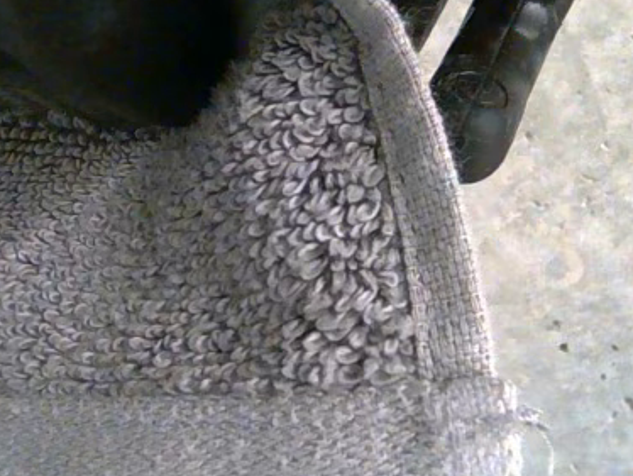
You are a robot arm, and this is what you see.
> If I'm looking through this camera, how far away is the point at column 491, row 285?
Its depth is about 60.6 centimeters.
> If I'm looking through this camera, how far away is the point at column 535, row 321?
Its depth is about 60.8 centimeters.
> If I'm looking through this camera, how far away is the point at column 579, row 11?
Its depth is about 51.6 centimeters.
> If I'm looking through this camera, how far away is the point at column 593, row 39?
Its depth is about 52.1 centimeters.
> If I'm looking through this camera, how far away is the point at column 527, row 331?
Its depth is about 61.3 centimeters.
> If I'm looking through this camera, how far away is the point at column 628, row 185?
Its depth is about 55.4 centimeters.
